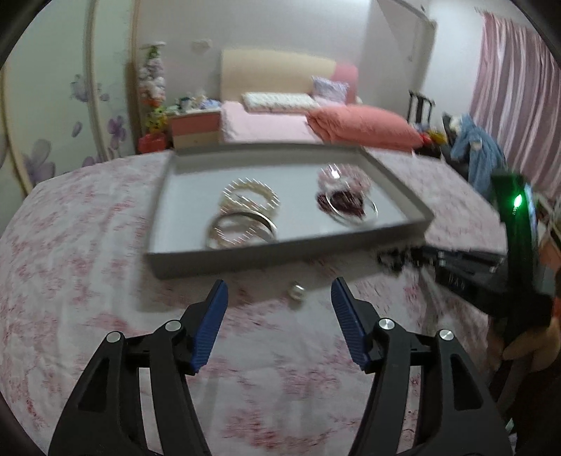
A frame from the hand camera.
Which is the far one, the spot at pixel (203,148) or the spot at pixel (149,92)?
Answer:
the spot at pixel (149,92)
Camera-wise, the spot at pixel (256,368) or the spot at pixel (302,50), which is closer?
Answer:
the spot at pixel (256,368)
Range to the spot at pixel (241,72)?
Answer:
approx. 164.6 centimeters
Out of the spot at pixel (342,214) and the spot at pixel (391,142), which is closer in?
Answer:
the spot at pixel (342,214)
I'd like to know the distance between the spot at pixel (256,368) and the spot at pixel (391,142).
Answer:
approx. 143.4 centimeters
